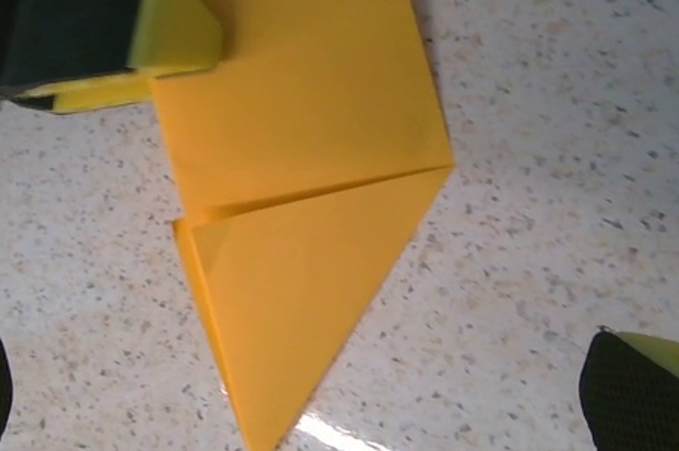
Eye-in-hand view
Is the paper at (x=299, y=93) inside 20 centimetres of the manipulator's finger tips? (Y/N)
Y
